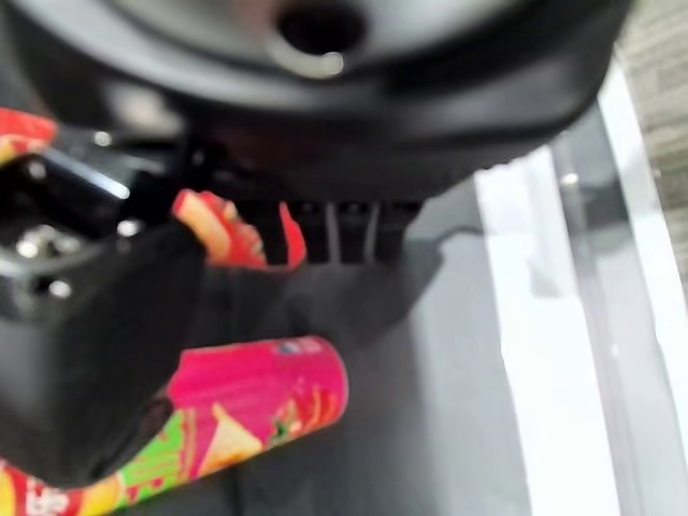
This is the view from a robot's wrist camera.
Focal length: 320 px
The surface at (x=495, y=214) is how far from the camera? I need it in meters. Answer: 0.176 meters
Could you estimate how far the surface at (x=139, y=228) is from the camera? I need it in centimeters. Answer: 6.2 centimeters
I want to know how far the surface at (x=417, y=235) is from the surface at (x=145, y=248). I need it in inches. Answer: 6.3 inches
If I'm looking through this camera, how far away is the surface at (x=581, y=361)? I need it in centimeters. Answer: 15.5 centimeters
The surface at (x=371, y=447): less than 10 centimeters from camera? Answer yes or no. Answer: No
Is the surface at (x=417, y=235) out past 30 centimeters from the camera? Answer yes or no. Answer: No
